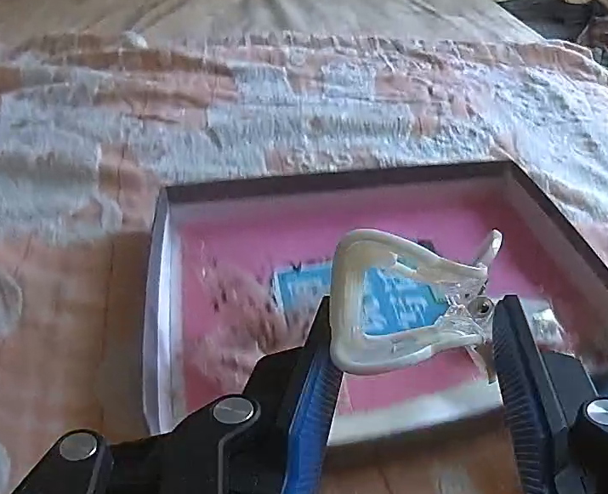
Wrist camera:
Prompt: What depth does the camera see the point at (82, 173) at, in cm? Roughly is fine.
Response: About 45 cm.

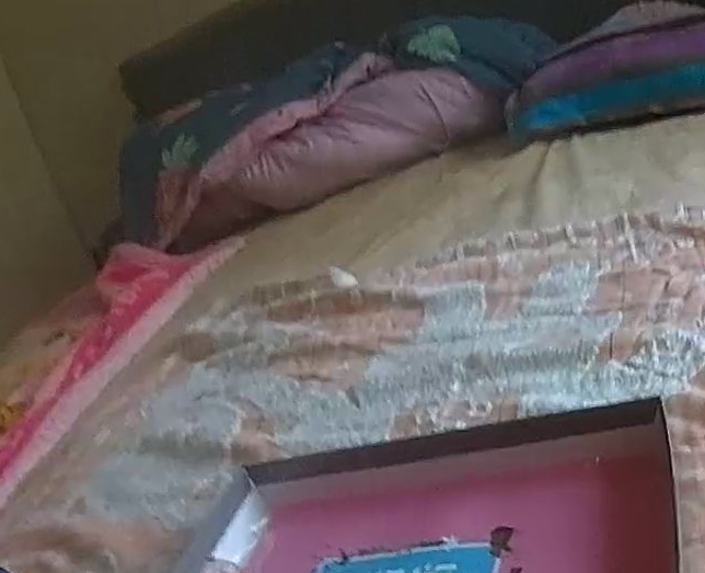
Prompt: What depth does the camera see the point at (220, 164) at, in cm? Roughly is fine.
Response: About 140 cm.

